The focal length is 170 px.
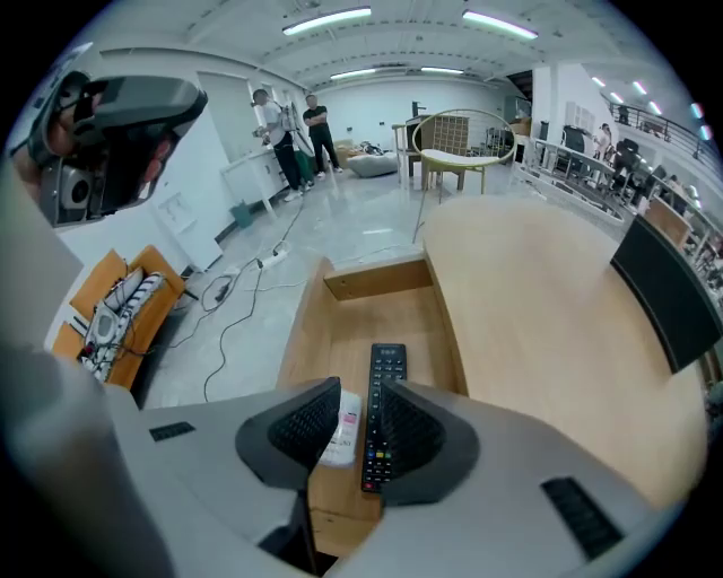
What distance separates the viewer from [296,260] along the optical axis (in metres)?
1.069

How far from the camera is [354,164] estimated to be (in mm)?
2252

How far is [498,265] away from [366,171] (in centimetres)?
277.2

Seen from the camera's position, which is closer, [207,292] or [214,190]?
[207,292]

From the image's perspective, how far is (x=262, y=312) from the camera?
80.7 cm

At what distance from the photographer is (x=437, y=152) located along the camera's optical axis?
0.720 m

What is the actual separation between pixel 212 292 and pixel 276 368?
910 mm

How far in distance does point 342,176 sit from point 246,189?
5.509ft

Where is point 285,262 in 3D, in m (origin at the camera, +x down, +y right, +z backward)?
(-0.199, -0.496, -1.080)

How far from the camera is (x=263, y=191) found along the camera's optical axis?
188.3 centimetres

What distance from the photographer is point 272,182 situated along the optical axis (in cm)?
205.2

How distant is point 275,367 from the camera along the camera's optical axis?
1.954 feet

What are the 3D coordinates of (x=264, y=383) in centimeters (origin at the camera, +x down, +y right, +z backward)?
(34.6, -35.8, -55.4)

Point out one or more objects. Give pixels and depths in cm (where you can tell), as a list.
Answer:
- bottle (341, 430)
- drawer floor (373, 322): 25.5 cm

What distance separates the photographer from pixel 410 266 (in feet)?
0.775

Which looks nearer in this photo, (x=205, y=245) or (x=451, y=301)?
(x=451, y=301)

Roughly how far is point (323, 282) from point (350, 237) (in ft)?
3.096

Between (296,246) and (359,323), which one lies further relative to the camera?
(296,246)
